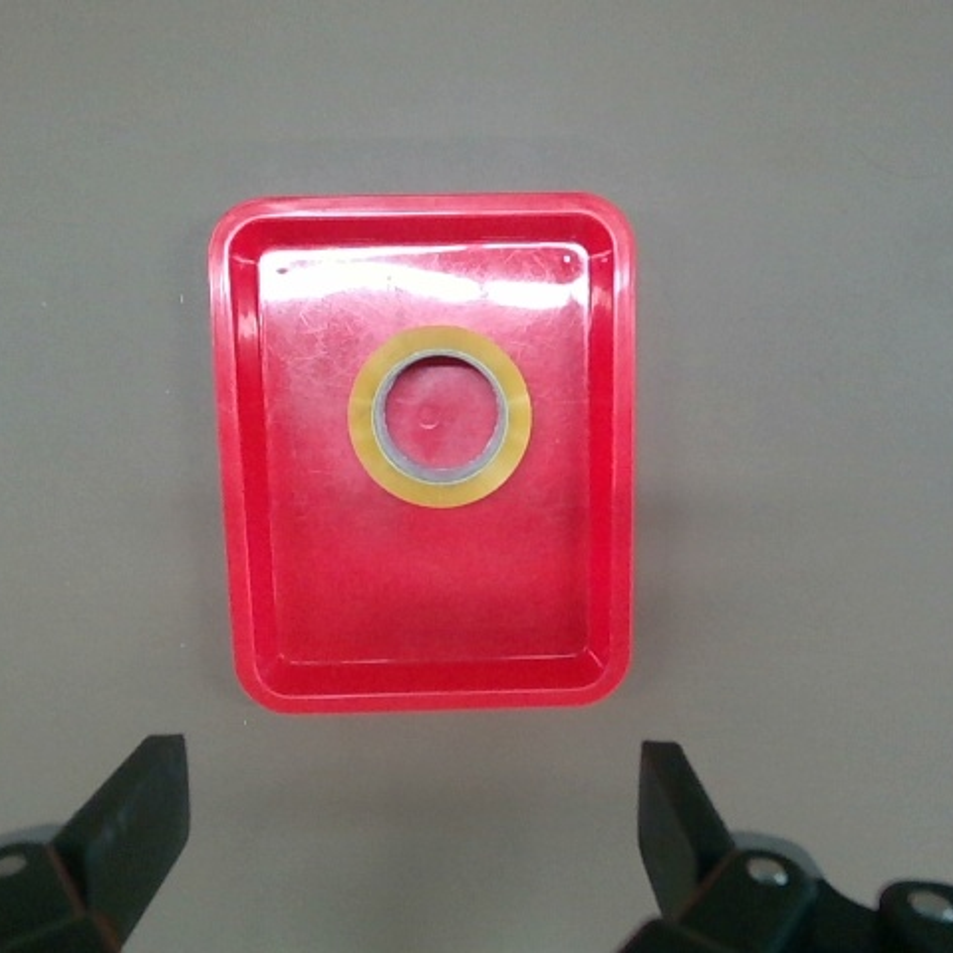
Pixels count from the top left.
Is the closest approach of the TCP's axis to the tape at (x=437, y=487) within 1 cm? Write 1 for yes and 0 for no. Answer: 0
Measured only along the gripper's pointing direction, how far away from the fingertips is the tape at (x=437, y=487)? (Unit: centimetres) Roughly is fine. Answer in a sentence. Answer: The fingertips would draw level with the tape at (x=437, y=487) after a forward move of 31 cm.
